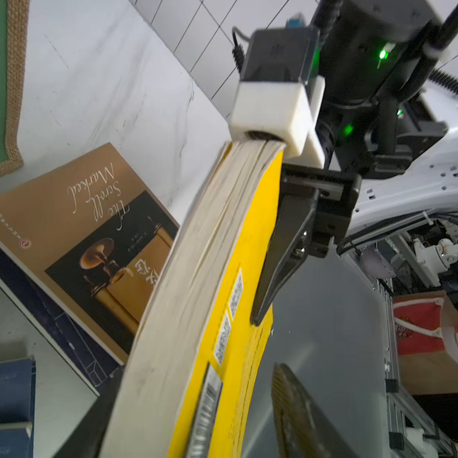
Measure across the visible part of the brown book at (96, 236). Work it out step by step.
True size: about 14.6 cm
Opposite edges: (44, 290), (146, 186)
Size in pixels = sqrt((146 - 44)^2 + (290 - 186)^2) = 146 px
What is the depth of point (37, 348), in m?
0.247
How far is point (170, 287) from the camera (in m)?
0.079
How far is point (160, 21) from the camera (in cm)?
63.0
